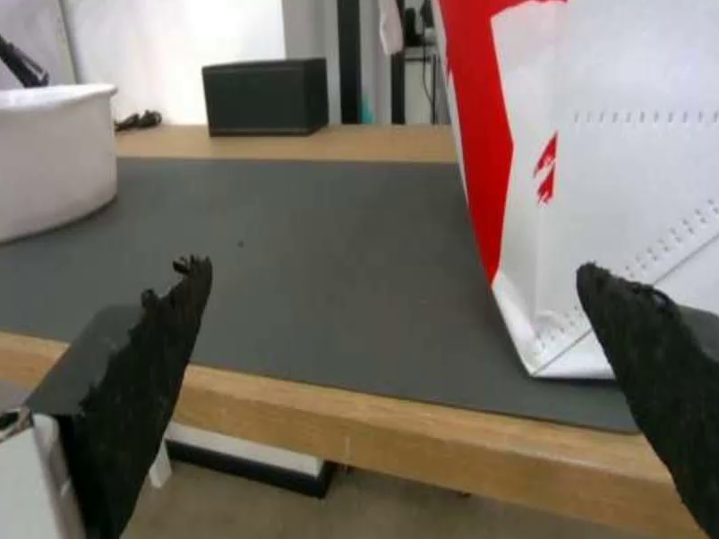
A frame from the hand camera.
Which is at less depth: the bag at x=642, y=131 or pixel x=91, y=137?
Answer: bag at x=642, y=131
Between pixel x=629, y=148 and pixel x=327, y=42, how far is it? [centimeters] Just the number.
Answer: 94
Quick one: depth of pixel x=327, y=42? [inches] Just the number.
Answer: 41
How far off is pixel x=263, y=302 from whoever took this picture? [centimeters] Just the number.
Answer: 34
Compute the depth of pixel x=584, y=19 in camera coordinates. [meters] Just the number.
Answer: 0.19
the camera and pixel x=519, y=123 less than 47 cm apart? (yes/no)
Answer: Yes
